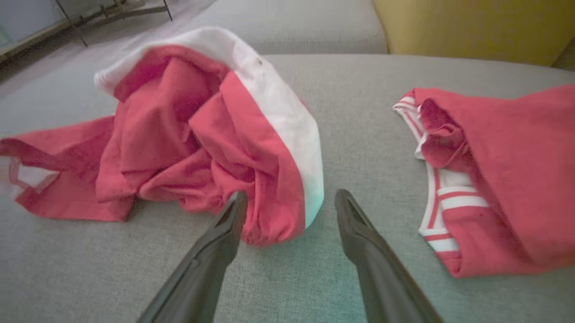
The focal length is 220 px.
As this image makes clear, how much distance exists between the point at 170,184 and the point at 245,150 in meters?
0.06

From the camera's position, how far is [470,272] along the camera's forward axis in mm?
126

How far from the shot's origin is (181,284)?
62 millimetres

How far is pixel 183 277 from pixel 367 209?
0.440 ft

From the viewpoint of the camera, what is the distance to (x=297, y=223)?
0.13 m

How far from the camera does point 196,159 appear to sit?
6.10 inches

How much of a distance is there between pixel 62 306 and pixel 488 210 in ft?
0.98

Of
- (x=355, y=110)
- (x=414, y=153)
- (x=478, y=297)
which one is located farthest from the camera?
(x=355, y=110)

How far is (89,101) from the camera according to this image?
0.997 ft

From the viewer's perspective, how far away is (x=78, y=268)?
161 mm

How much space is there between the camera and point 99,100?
30.2 cm

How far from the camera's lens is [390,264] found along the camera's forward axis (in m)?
0.07

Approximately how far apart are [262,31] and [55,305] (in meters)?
0.59

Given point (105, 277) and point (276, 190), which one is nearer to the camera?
point (276, 190)

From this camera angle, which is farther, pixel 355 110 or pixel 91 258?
pixel 355 110

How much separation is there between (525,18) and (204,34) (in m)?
0.55

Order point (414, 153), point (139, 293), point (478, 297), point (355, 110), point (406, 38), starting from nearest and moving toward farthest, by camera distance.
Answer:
point (478, 297) → point (139, 293) → point (414, 153) → point (355, 110) → point (406, 38)

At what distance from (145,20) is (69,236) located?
2.67 metres

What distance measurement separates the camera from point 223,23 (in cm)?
55.7

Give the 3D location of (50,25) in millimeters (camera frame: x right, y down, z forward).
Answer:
(-1993, -1302, 1708)

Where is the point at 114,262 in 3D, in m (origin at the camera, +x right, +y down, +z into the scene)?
(-0.129, 0.062, 0.161)

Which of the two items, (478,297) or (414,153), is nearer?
(478,297)

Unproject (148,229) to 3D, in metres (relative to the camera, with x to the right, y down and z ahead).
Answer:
(-0.110, 0.039, 0.172)
